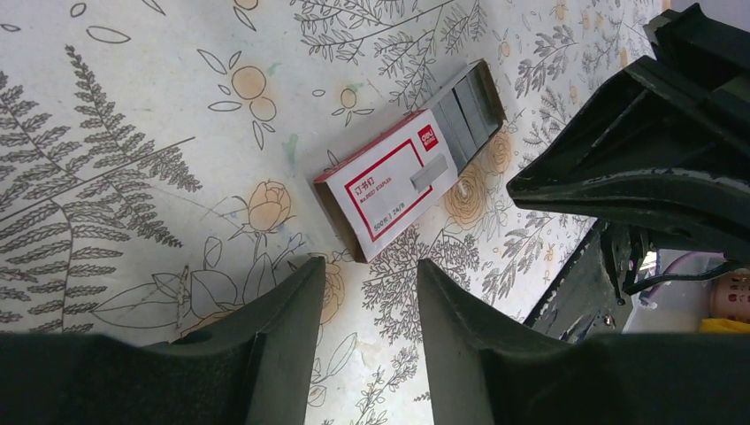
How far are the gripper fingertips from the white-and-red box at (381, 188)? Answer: 1.2 in
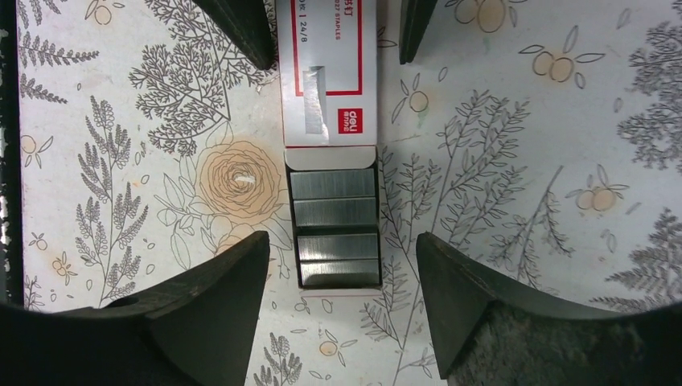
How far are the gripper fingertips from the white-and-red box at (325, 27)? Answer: 3.3 in
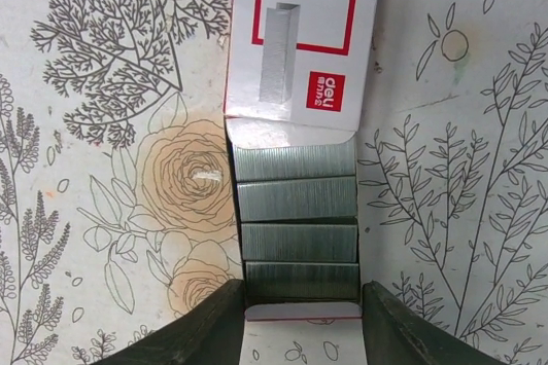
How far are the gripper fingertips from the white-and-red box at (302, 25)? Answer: 3.2 in
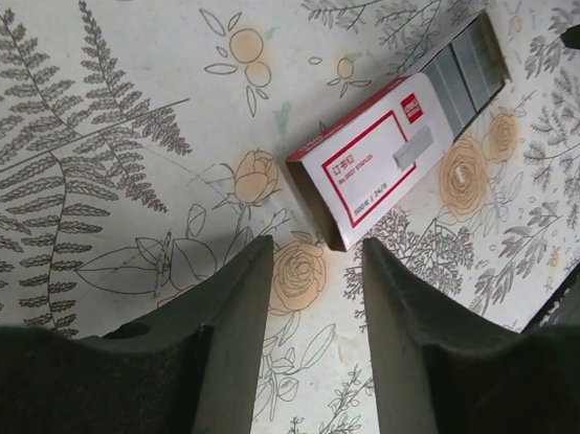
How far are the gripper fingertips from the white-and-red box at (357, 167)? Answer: 1.3 in
